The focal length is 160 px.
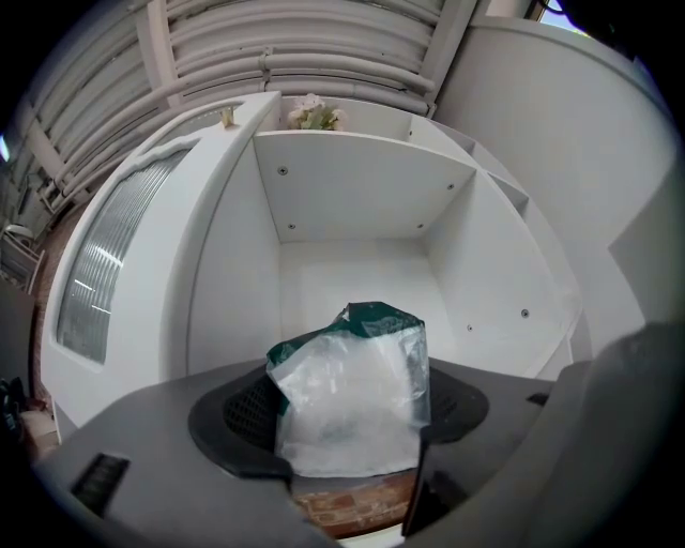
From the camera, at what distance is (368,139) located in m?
0.191

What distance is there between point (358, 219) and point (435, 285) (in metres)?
0.261

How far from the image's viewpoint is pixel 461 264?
0.316 meters

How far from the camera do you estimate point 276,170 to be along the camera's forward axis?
0.212 metres

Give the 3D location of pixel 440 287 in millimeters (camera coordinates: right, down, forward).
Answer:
(253, 35, 383)

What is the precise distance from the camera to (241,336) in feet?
0.432

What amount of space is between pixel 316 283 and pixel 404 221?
25.6 cm

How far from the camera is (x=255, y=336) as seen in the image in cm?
16.7

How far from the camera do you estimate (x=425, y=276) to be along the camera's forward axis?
39.8 centimetres

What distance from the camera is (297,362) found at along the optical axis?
60 mm

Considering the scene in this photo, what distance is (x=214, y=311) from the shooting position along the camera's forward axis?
9.5cm

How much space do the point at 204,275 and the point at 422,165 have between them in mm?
332

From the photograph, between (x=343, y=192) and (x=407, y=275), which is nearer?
(x=343, y=192)

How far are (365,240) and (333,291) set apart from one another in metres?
0.165

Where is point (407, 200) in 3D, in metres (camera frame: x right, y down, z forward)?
(0.134, -0.154, 0.309)

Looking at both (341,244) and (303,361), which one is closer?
(303,361)

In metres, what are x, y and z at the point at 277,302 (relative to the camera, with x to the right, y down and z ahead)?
(-0.128, 0.056, 0.300)

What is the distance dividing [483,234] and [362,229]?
26.3cm

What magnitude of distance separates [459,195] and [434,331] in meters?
0.316

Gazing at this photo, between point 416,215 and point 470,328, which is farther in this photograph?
point 416,215

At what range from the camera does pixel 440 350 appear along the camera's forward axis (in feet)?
1.049

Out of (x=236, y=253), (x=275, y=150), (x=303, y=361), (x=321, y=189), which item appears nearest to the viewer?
(x=303, y=361)

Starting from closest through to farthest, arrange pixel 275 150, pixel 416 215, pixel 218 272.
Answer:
pixel 218 272 < pixel 275 150 < pixel 416 215
